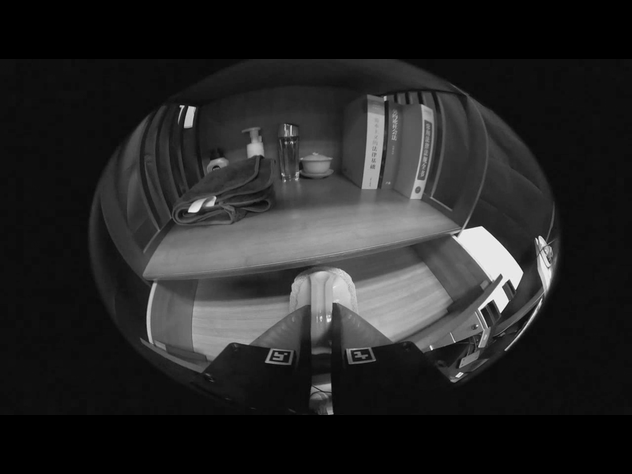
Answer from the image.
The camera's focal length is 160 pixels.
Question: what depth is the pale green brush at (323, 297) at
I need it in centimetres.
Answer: Roughly 13.9 cm.

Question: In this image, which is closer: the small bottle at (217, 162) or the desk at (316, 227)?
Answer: The desk.

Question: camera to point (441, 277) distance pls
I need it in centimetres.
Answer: Roughly 26.1 cm.

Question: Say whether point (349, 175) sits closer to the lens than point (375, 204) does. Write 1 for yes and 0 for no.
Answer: 0

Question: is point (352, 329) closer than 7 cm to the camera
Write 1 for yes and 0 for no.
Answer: 0

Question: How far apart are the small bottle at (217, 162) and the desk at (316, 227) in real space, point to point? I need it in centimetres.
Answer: Roughly 34.8 cm.

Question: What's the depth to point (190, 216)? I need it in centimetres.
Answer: Roughly 20.4 cm.

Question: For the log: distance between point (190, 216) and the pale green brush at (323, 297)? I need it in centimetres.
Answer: Roughly 25.5 cm.

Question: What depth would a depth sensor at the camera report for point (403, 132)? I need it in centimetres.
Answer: Roughly 23.6 cm.

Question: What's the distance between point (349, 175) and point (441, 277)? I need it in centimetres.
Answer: Roughly 35.4 cm.

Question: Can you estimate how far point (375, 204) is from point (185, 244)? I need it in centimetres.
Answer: Roughly 32.4 cm.

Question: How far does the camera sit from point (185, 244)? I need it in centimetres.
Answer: Roughly 17.7 cm.

